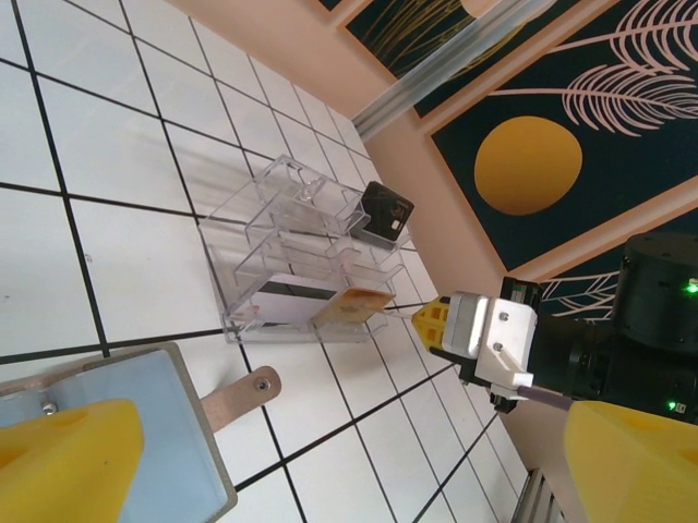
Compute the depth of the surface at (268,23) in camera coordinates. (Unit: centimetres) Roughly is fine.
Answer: approx. 60 cm
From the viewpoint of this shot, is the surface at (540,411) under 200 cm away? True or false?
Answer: true
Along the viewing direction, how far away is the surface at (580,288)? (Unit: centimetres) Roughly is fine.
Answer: approx. 70 cm
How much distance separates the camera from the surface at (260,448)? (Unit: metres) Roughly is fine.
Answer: approx. 0.29 m
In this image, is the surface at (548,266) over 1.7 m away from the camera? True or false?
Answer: false
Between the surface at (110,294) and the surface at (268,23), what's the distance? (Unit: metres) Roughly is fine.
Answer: approx. 0.50 m
